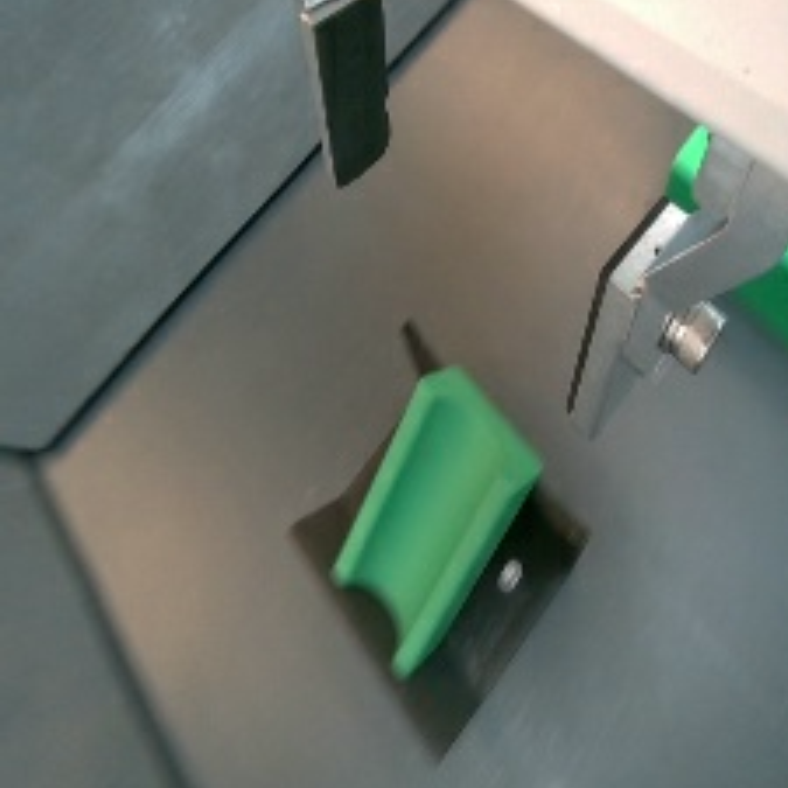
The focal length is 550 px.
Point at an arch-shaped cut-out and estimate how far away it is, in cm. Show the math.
Location: (453, 474)
Opposite edges: (372, 488), (489, 558)
Apparent size = √((489 - 372)² + (558 - 488)²) = 136 px
Real size ≈ 6.3 cm
Depth = focal length · real size / apparent size = 550 · 6.3 / 136 = 25.5 cm
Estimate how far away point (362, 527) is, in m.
0.28
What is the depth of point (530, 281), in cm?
36.3
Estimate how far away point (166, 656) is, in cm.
32.9
